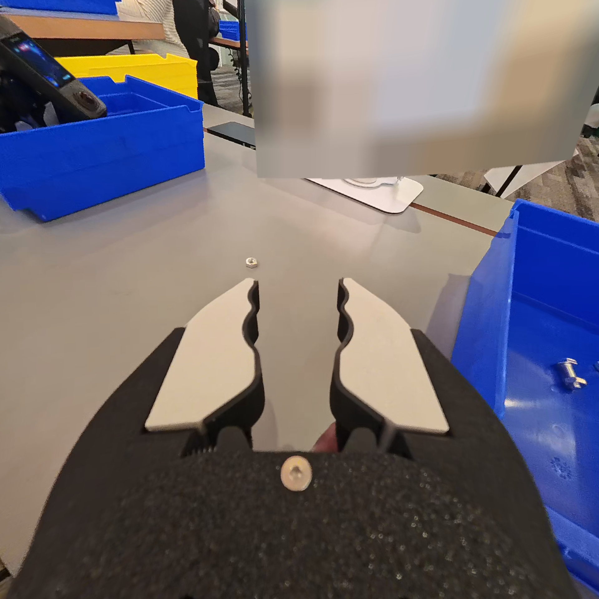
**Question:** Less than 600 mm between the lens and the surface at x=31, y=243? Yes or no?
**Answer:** Yes

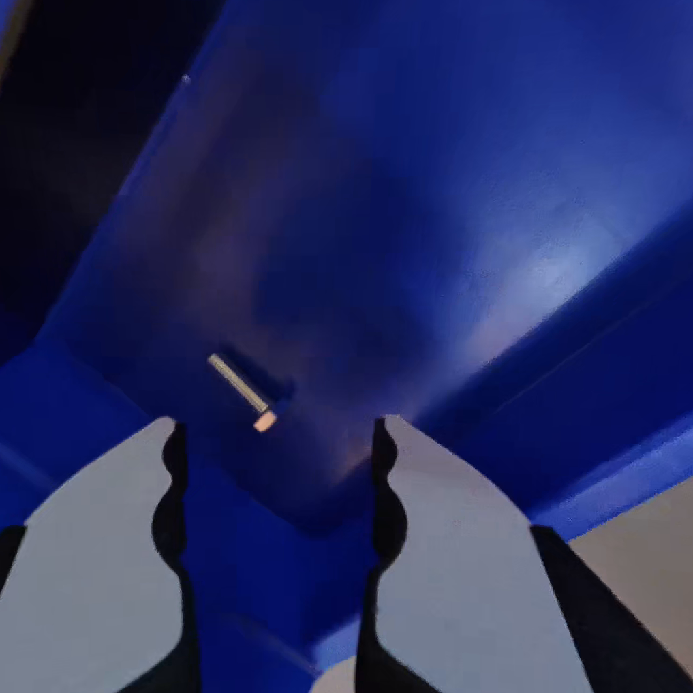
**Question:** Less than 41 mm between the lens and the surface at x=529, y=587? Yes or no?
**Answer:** No

